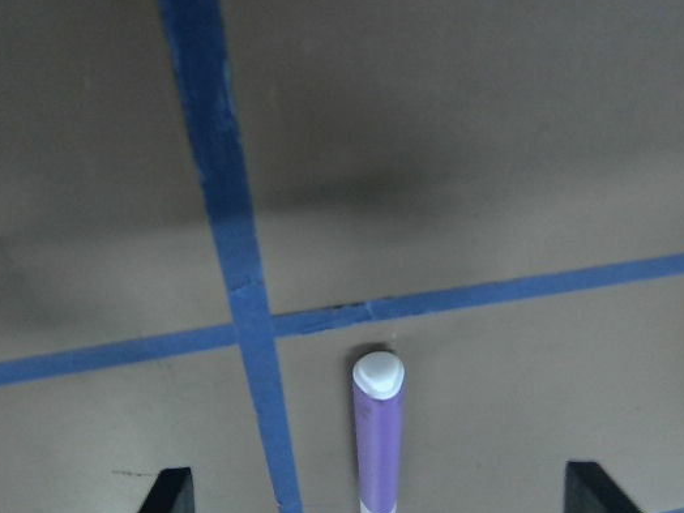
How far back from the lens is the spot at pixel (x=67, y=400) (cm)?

17 cm

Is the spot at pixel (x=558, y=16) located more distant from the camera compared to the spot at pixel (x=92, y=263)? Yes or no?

No

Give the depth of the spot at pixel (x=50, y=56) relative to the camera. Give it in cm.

10 cm

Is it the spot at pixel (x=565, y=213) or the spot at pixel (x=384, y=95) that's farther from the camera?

The spot at pixel (x=565, y=213)

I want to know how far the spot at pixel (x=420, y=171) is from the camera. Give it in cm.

14 cm

